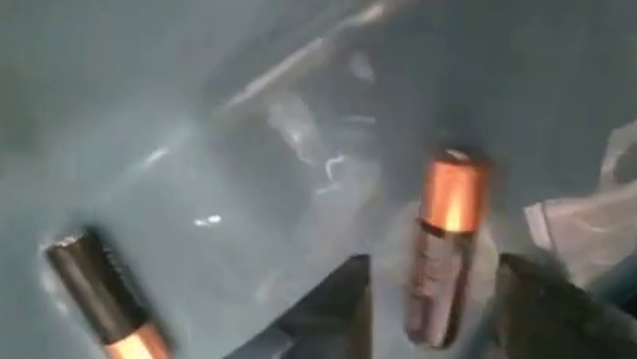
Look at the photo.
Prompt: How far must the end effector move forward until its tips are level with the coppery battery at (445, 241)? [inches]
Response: 0.6 inches.

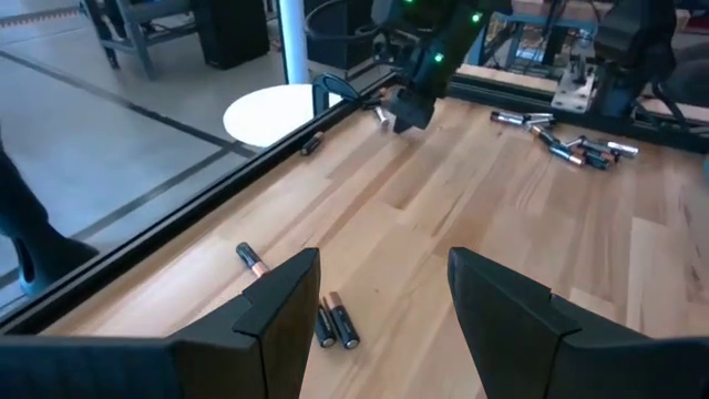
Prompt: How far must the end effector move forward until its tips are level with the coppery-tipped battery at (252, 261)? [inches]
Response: 7.9 inches.

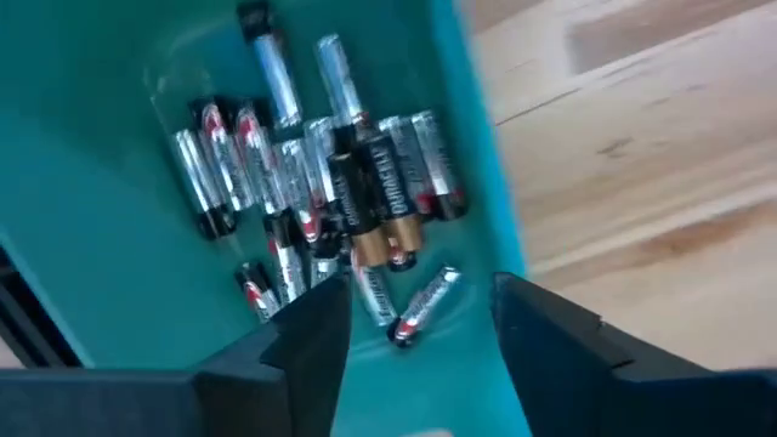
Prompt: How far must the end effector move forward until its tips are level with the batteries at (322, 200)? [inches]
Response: 2.6 inches.

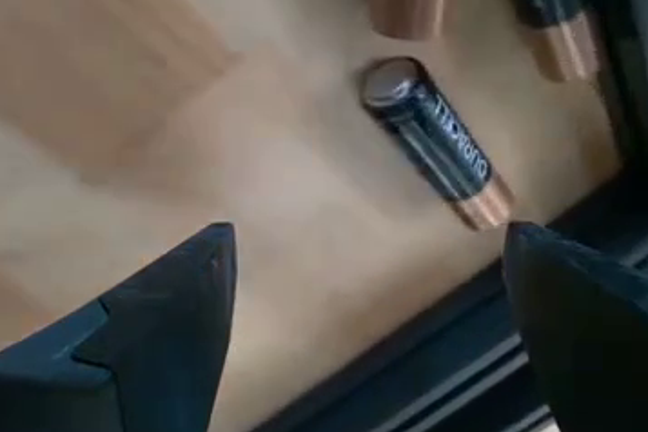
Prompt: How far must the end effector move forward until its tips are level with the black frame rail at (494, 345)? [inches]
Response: 1.3 inches.

